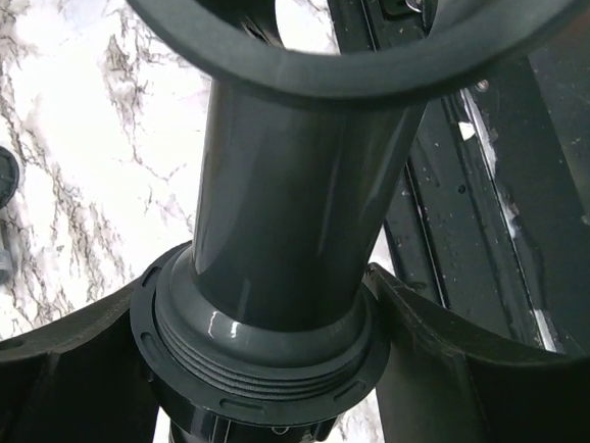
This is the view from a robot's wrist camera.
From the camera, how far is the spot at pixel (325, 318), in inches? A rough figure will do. 4 in
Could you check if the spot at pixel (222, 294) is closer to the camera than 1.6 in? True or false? False
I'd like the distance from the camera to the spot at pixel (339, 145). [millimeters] 69 mm
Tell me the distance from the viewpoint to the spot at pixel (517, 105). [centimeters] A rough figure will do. 34 cm
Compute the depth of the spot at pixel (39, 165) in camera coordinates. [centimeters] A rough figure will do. 36 cm
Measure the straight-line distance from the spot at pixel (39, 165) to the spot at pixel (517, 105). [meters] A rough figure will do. 0.43 m
